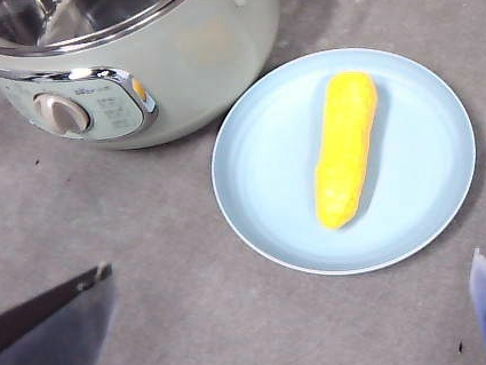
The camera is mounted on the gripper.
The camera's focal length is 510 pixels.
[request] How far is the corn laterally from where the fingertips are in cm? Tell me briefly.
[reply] 3.5 cm right, roughly.
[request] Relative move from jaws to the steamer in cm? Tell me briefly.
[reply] I'd say 9.7 cm left, 3.1 cm up and 24.2 cm forward.
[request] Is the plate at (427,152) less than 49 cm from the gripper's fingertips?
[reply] Yes
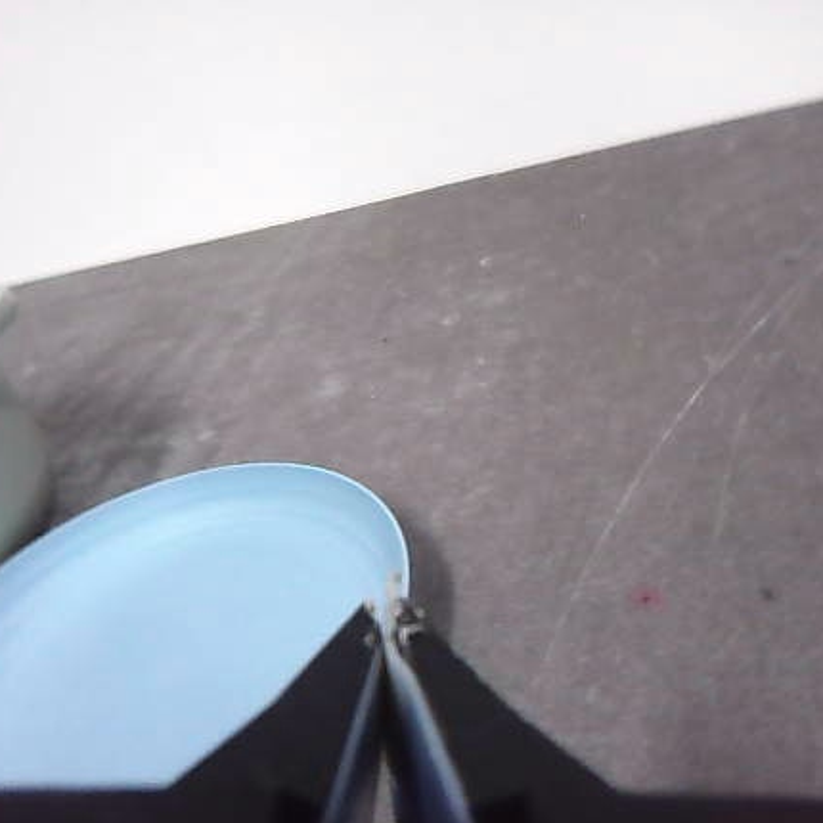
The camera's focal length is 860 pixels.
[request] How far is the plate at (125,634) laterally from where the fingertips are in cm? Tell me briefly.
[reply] 10.2 cm left, roughly.
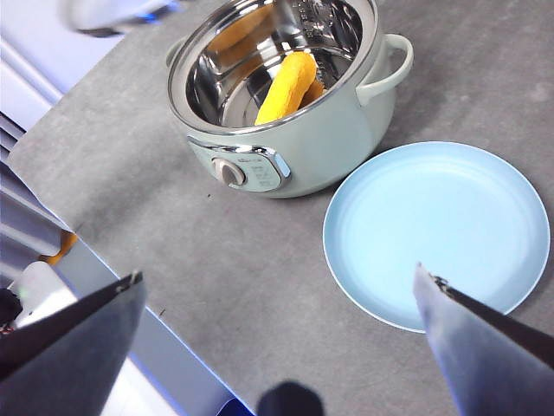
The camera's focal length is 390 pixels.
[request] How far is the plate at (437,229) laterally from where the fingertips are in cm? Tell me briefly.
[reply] 15.1 cm right, roughly.
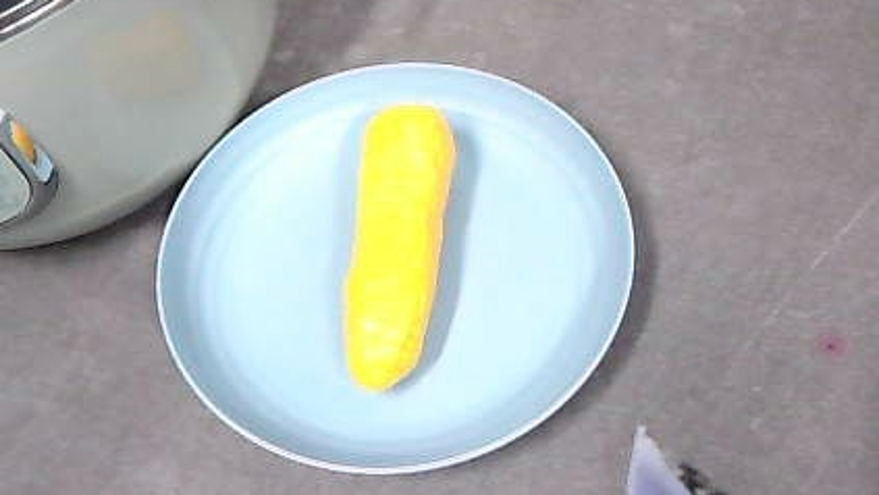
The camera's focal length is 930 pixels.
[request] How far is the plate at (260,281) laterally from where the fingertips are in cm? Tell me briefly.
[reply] 2.4 cm left, roughly.
